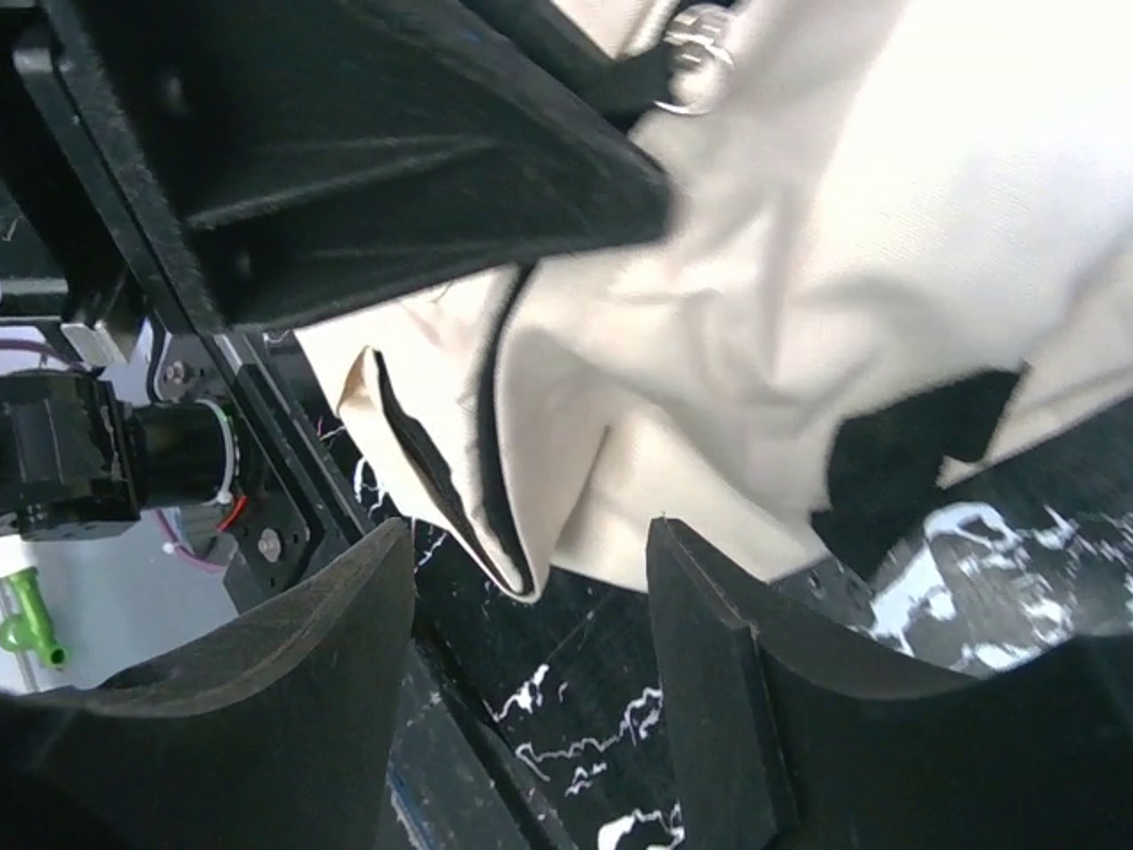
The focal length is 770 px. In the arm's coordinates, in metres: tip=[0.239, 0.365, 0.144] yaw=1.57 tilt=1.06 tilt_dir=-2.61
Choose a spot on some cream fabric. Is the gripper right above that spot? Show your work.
Cream fabric: pixel (979, 172)
Where the gripper would land: (779, 479)
Offset right in the image ≈ 0.070 m
Offset up in the image ≈ 0.068 m
Image right, in the arm's axes = (cos(yaw), sin(yaw)) = (cos(1.57), sin(1.57)) = (0.001, 1.000)
Image up, in the arm's axes = (-sin(yaw), cos(yaw)) = (-1.000, 0.001)
Move = offset right · image right + offset up · image up = 0.070 · (0.001, 1.000) + 0.068 · (-1.000, 0.001) = (-0.068, 0.070) m
New position = tip + move = (0.239, 0.365) + (-0.068, 0.070) = (0.171, 0.435) m
Distance to move = √((-0.068)² + 0.070²) = 0.098 m
Lined up (within 0.02 m)? 0.098 ≥ 0.02, so no
